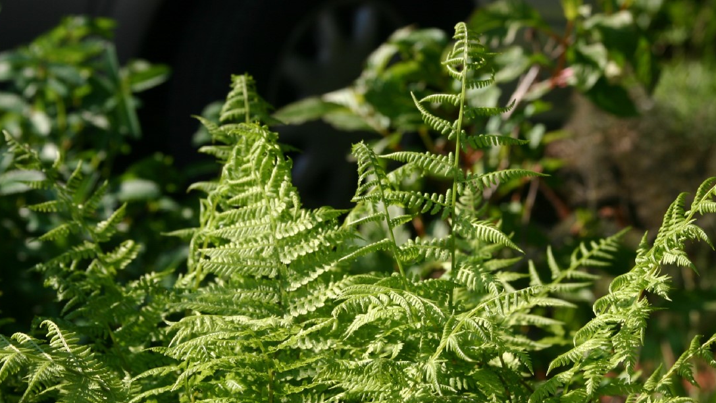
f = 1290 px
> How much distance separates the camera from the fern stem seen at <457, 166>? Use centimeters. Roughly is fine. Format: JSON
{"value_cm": 116}
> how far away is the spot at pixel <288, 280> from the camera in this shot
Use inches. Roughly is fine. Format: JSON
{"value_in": 47}
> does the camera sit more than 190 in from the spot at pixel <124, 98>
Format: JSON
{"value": false}
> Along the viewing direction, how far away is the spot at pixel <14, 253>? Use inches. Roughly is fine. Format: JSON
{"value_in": 73}
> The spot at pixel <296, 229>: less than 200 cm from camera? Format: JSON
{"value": true}
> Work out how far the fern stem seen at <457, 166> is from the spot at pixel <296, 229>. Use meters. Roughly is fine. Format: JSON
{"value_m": 0.16}
